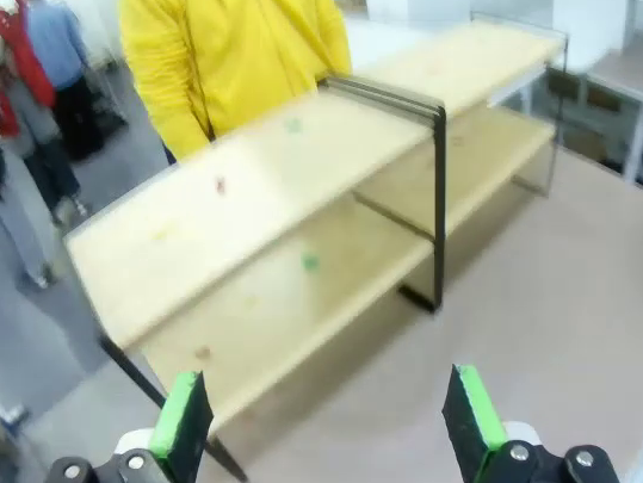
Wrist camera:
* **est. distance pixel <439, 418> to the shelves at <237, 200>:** 413 millimeters
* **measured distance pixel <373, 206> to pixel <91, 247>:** 418 millimeters
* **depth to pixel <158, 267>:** 379 millimeters
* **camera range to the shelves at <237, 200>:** 426 millimeters
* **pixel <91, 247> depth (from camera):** 421 millimeters
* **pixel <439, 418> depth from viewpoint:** 570 millimeters
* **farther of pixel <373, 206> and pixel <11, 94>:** Pixel <11, 94>
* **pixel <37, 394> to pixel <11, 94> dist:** 1494 millimeters
